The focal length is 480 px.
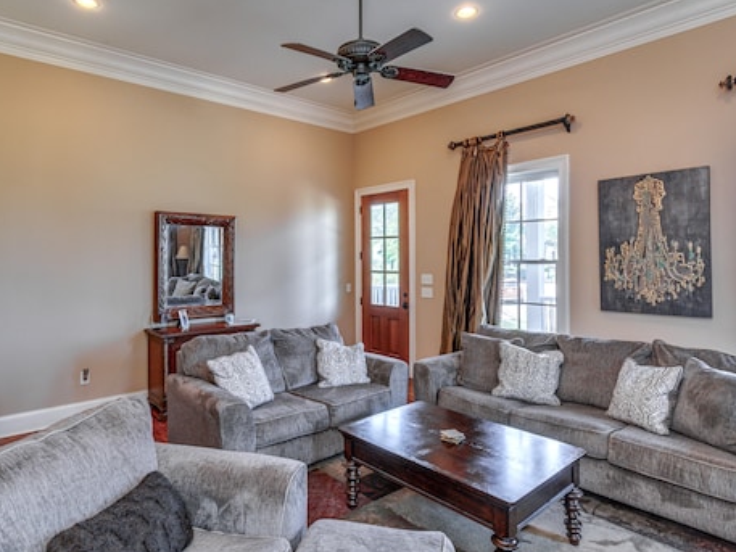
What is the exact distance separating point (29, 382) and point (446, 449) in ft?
11.2

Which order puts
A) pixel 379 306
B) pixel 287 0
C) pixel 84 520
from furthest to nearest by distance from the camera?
pixel 379 306 → pixel 287 0 → pixel 84 520

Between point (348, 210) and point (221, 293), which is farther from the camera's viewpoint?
point (348, 210)

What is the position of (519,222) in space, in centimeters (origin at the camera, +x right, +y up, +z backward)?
(144, 52, -476)

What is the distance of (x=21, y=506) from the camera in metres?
1.25

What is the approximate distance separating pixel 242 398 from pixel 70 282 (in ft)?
6.98

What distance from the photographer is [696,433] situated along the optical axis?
2766mm

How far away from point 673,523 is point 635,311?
1.70 meters

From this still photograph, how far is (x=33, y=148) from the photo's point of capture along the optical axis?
372cm

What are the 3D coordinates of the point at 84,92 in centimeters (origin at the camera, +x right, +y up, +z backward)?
(-251, 162, -398)

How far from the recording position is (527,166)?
4.58 metres

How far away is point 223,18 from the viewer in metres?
3.59

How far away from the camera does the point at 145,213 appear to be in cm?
440

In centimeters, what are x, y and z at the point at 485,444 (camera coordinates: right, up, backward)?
(60, -88, -260)

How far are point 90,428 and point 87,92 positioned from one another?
355 centimetres

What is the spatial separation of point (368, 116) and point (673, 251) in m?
3.63

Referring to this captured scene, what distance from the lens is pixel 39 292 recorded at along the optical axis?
3781mm

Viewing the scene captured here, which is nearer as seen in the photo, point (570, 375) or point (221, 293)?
point (570, 375)

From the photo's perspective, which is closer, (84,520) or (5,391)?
(84,520)

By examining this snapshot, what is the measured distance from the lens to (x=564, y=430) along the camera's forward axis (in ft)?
10.0

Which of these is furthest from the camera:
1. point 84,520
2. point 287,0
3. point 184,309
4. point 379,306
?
point 379,306

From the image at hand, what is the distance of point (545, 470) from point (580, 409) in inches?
44.8

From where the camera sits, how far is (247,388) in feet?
10.3
